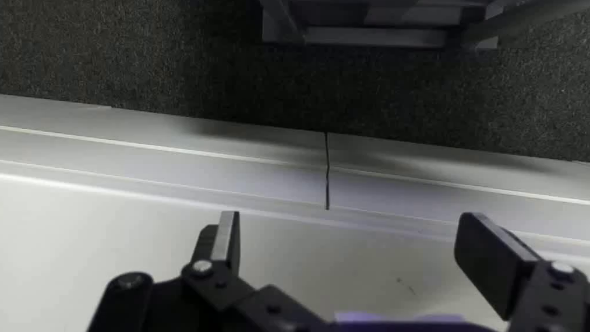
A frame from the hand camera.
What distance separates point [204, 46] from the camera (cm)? 114.5 cm
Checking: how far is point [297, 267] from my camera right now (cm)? 32.4 cm
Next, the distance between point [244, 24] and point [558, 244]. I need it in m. 0.984 m
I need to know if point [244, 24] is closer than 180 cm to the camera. yes
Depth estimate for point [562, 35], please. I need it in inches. 41.9 in
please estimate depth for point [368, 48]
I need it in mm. 1102 mm
